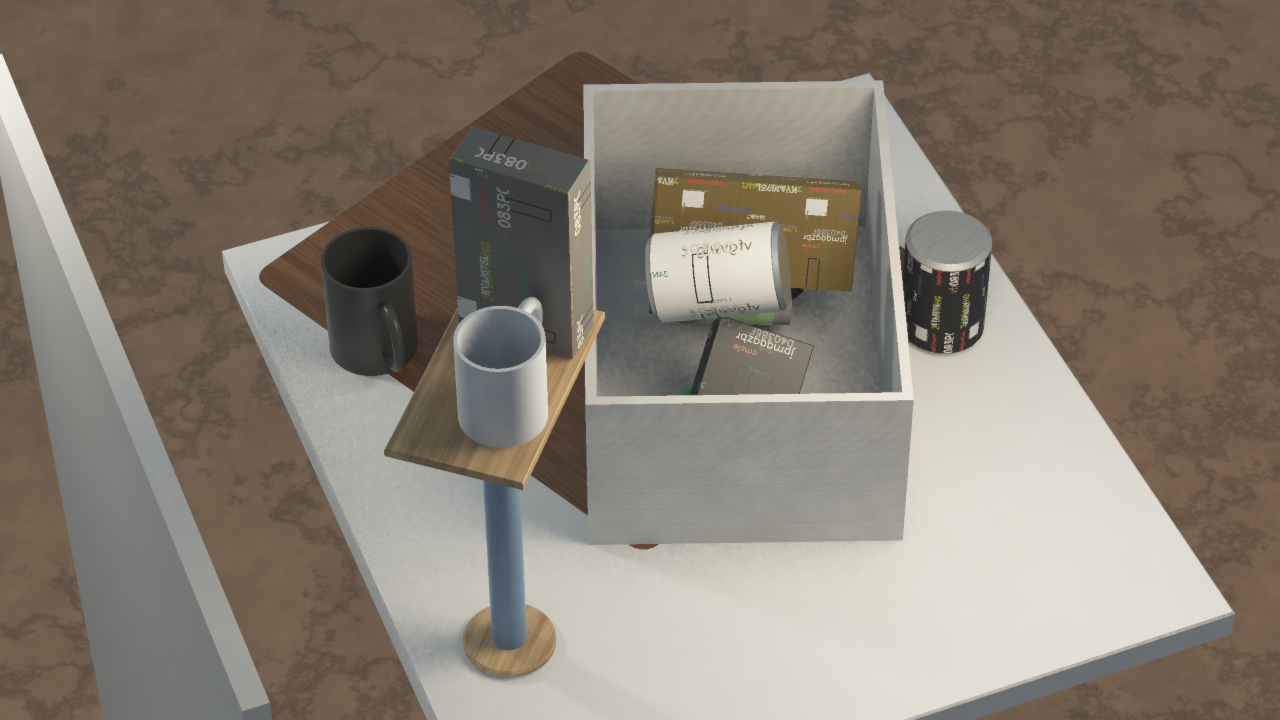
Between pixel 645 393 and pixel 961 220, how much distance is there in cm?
30.9

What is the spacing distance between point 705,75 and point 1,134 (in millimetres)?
1838

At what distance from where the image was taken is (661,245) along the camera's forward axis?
2815mm

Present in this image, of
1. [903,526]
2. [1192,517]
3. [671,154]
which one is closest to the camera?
[903,526]

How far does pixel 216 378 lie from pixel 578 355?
168.1 cm

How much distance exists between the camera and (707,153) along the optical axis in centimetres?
302.9

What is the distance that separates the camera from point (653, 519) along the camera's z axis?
2818 millimetres

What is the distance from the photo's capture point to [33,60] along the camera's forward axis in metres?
4.582

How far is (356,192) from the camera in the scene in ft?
14.442

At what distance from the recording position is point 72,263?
2678mm

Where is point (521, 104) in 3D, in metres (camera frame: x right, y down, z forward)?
(-0.111, -0.239, 3.216)

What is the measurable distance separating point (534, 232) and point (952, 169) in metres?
2.013

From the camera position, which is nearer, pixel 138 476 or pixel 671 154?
pixel 138 476

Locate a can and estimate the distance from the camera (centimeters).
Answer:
[718, 272], 279.6 centimeters

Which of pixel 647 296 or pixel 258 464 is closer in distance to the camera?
pixel 647 296

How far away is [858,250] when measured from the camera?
3075 mm

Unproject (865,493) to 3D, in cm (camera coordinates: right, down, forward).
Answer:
(18.4, 10.9, 279.9)

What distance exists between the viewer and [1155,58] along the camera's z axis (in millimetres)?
4575

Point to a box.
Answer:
(524, 233)
